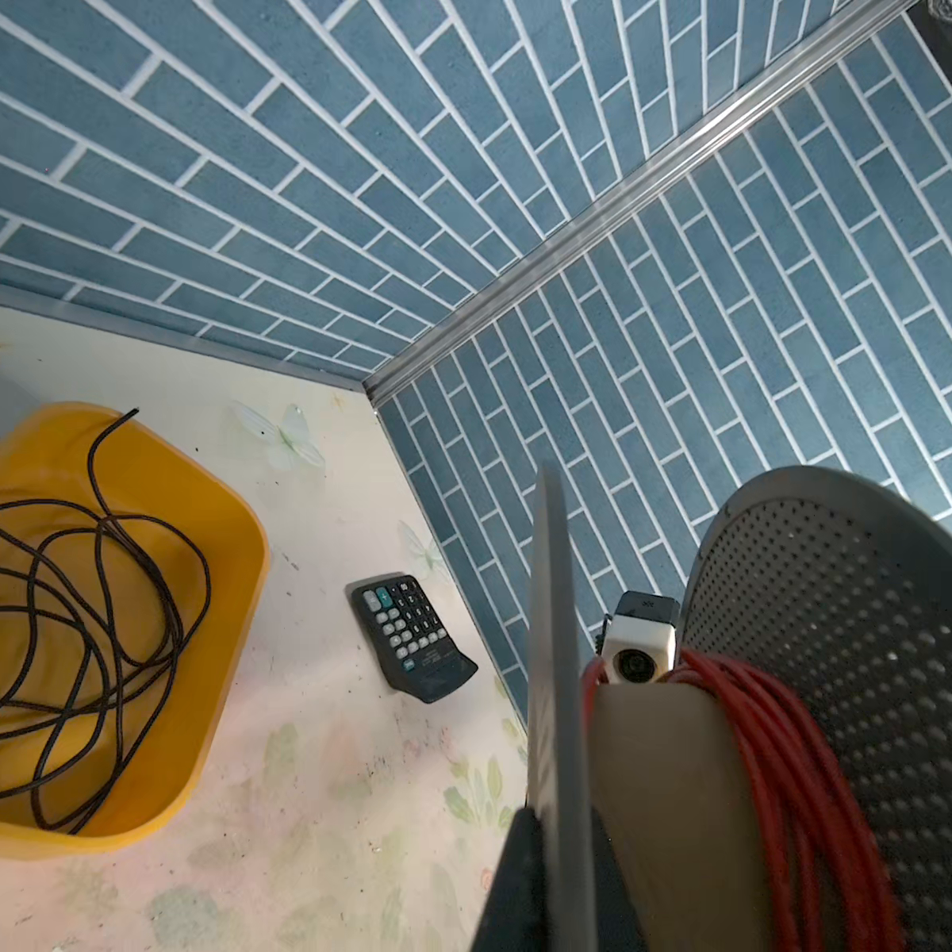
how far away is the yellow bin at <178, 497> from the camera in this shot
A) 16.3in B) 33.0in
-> A
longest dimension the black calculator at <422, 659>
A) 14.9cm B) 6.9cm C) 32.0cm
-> A
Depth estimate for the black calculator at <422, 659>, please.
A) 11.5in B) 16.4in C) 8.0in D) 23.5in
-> D
